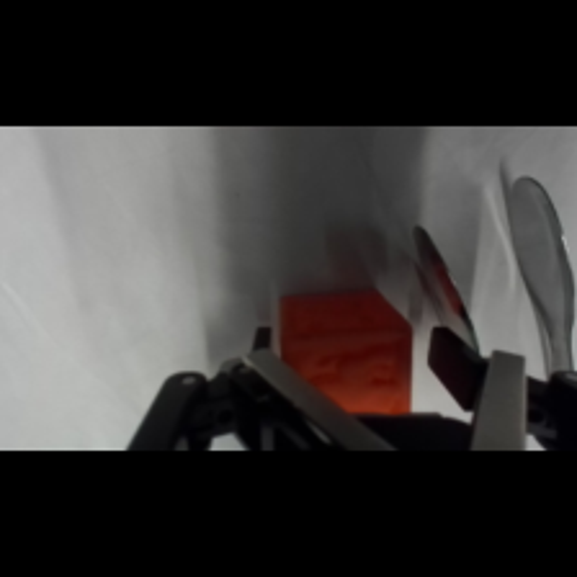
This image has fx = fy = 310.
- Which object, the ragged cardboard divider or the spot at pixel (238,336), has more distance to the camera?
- No ragged cardboard divider in view.
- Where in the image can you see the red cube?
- (346,351)
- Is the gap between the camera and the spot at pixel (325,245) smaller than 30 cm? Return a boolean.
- True
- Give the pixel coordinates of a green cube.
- Green cube not found.
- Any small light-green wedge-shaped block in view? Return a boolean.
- False
